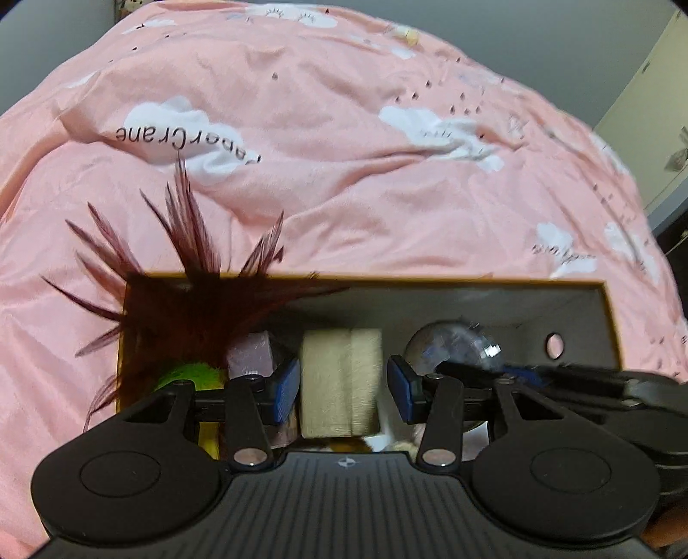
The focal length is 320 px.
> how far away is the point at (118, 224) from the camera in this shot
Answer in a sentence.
The picture puts the point at (118, 224) at a depth of 0.200 meters.
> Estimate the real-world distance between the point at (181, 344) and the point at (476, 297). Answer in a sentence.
Measured point to point, the point at (181, 344) and the point at (476, 297) are 0.164 meters apart.
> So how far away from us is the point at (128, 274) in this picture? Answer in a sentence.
The estimated depth of the point at (128, 274) from the camera is 0.125 meters.
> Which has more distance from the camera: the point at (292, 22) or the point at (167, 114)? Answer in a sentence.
Of the point at (167, 114) and the point at (292, 22), the one farther from the camera is the point at (292, 22).
